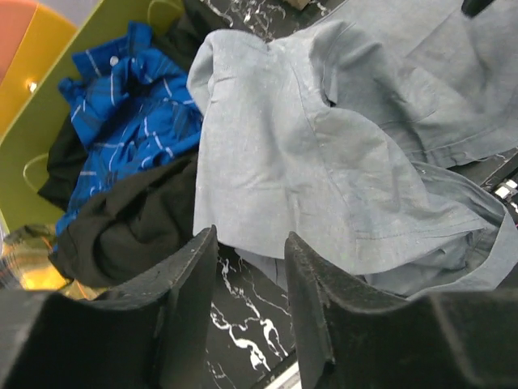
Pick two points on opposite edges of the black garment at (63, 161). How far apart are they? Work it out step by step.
Actual size ≈ 5.0 cm
Edge pixels: (49, 156), (81, 168)
Apparent size = √((81 - 49)² + (168 - 156)²) = 34 px
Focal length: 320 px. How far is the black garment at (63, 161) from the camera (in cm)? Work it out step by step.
Depth = focal length × actual size / apparent size = 320 × 5.0 / 34 = 47.1 cm
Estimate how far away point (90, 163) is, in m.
0.498
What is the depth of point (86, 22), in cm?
40.4
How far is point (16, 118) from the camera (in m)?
0.438
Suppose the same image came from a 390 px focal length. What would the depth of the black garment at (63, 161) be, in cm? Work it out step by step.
Depth = focal length × actual size / apparent size = 390 × 5.0 / 34 = 57.4 cm
